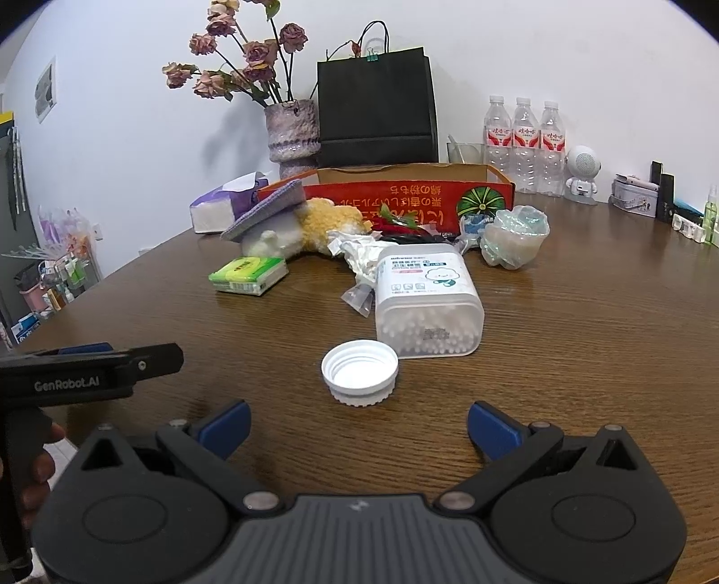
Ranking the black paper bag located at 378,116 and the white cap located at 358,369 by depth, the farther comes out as the black paper bag.
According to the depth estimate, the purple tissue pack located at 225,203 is 50.4 cm from the camera.
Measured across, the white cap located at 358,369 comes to 4.0 cm.
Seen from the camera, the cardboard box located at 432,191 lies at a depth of 36.1 cm.
